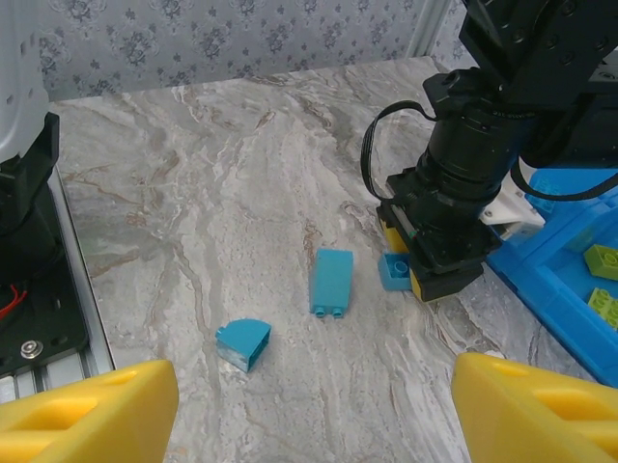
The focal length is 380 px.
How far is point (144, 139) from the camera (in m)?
0.460
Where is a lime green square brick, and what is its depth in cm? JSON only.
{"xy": [602, 258], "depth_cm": 42.4}
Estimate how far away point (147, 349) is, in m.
0.297
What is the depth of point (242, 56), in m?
0.635
